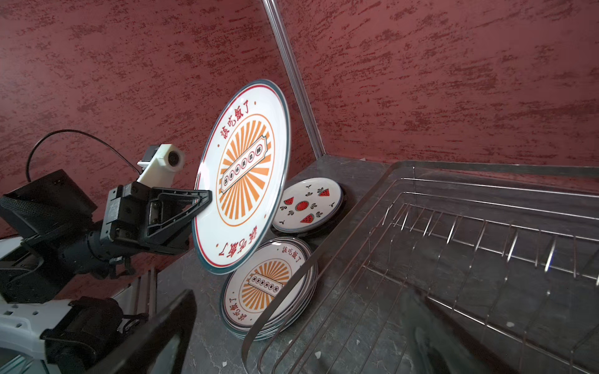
Exercise: find the lateral displacement from the fingertips to the dish rack at pixel (491,244).
The lateral move that lines the hand up with the dish rack at pixel (491,244) is 31.3 cm right.
What's the sideways correction so the jaws line up with the sunburst-print plate at pixel (244,162)?
The horizontal offset in the image from the tool tip to the sunburst-print plate at pixel (244,162) is 5.1 cm left.
What is the projected distance from the fingertips to the dish rack at pixel (491,244) along the approach direction?
The axial distance from the jaws to the dish rack at pixel (491,244) is 18.9 cm.
What's the camera's distance to the sunburst-print plate at pixel (244,162)?
From the look of it, the sunburst-print plate at pixel (244,162) is 21.8 cm from the camera.
